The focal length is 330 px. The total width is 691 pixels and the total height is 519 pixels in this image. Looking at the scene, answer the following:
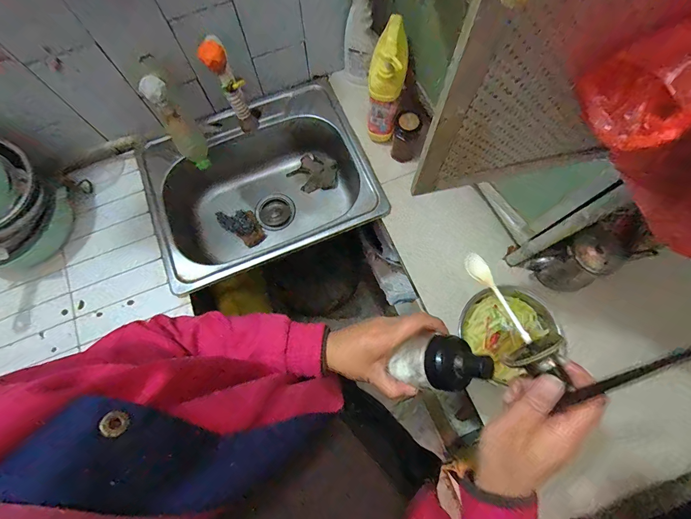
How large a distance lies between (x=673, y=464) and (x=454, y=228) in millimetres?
569

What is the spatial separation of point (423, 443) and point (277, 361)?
179 mm

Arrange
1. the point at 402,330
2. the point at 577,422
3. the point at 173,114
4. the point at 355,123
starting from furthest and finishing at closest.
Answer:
the point at 355,123, the point at 173,114, the point at 402,330, the point at 577,422

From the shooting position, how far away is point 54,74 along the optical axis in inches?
25.48

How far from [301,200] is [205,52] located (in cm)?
42.1

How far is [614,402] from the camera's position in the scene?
0.632 meters

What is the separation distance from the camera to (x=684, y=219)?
283mm

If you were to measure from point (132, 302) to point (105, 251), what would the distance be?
0.452ft

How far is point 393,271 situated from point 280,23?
717 millimetres

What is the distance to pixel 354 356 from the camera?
38.2 cm

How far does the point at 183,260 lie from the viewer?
0.727 meters

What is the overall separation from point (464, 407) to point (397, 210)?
1.559 ft

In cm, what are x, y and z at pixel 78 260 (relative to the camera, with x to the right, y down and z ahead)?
(-58.2, 0.3, 72.4)

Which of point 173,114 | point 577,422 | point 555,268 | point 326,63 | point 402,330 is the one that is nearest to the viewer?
point 577,422

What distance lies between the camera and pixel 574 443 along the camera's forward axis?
260mm

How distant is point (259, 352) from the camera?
1.233 feet

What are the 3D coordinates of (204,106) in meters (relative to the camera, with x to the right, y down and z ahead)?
(-0.337, -0.366, 0.793)

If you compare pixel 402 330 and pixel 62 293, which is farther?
pixel 62 293

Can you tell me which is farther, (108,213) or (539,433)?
(108,213)

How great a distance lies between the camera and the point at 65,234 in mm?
711

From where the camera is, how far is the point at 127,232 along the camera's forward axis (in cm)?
75.6

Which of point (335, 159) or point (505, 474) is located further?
point (335, 159)

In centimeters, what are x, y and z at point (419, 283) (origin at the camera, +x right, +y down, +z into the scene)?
(16.3, 5.2, 73.3)
